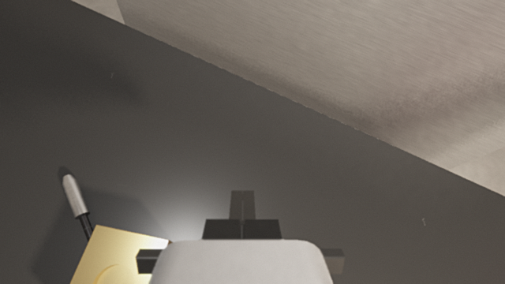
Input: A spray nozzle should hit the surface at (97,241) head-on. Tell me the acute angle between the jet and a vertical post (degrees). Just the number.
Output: 0
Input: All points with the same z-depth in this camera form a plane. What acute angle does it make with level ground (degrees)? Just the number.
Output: 27
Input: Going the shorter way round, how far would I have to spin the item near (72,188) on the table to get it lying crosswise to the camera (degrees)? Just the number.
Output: 57
